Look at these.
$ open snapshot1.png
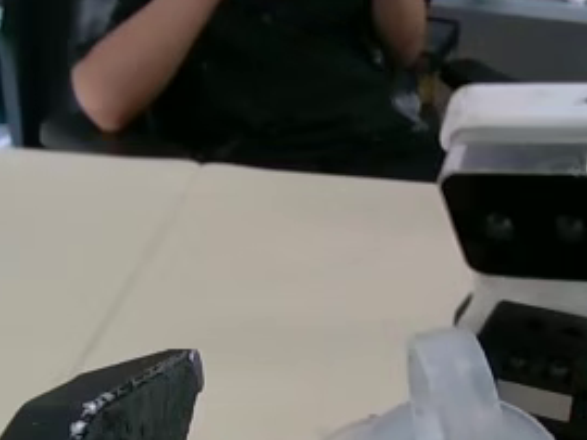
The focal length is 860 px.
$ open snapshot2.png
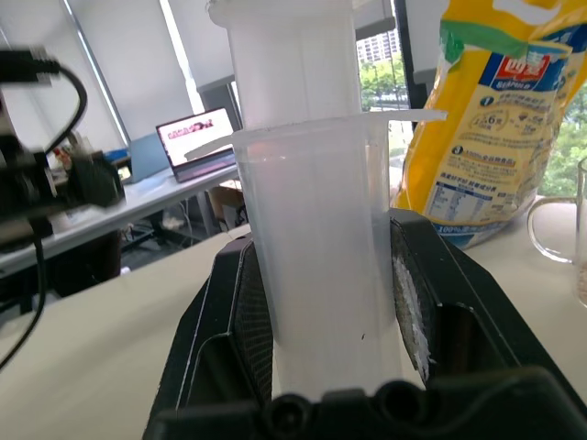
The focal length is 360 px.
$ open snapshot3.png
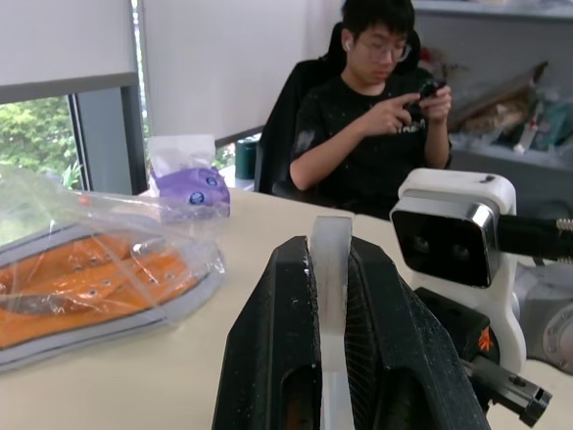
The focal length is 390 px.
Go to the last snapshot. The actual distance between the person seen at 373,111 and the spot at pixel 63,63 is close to 689 millimeters.
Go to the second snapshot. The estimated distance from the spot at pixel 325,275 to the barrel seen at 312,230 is 11 millimeters.
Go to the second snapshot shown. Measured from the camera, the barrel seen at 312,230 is 79 millimeters away.
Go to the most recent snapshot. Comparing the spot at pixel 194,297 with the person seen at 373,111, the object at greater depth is the person seen at 373,111.
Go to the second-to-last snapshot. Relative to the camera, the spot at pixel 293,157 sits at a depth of 74 millimeters.
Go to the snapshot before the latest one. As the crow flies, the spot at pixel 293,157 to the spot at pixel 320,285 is 30 millimeters.
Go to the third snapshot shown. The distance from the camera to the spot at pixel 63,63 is 787 millimeters.
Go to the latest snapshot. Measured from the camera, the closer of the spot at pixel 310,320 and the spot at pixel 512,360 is the spot at pixel 310,320.
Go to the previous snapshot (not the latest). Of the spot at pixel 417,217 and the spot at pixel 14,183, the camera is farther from the spot at pixel 14,183.
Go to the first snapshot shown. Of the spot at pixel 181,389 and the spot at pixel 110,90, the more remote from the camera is the spot at pixel 110,90.
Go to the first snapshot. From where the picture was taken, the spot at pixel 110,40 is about 1049 millimeters away.
